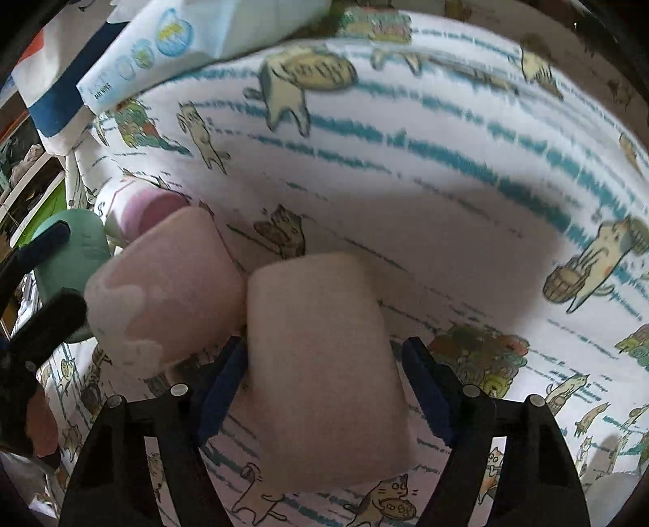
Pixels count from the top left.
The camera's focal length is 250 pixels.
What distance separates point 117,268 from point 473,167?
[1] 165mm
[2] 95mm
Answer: 1
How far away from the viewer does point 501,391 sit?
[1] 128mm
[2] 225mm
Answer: 1
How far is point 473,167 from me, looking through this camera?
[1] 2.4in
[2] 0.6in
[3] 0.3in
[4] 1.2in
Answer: 1
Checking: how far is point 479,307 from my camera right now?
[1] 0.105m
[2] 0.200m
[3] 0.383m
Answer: 1
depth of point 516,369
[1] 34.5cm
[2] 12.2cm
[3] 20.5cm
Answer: 2
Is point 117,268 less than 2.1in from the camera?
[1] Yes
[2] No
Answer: 2
